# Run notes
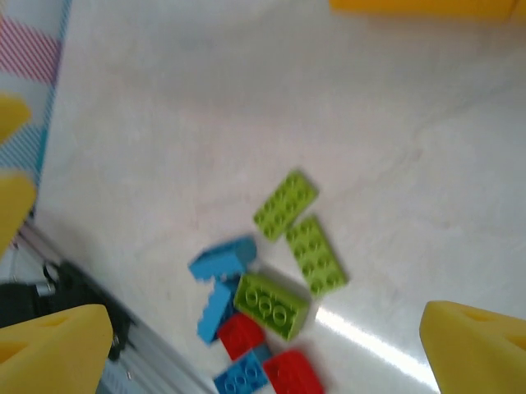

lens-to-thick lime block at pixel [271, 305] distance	0.281 m
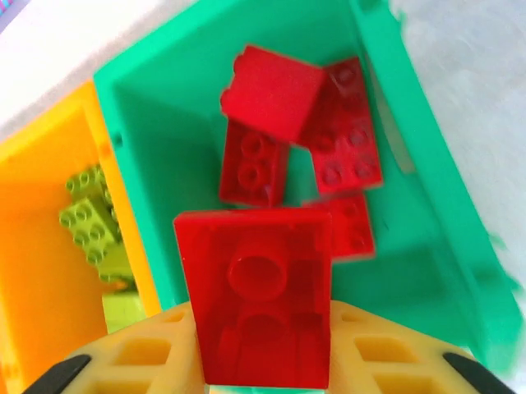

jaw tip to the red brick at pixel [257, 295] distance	0.027 m
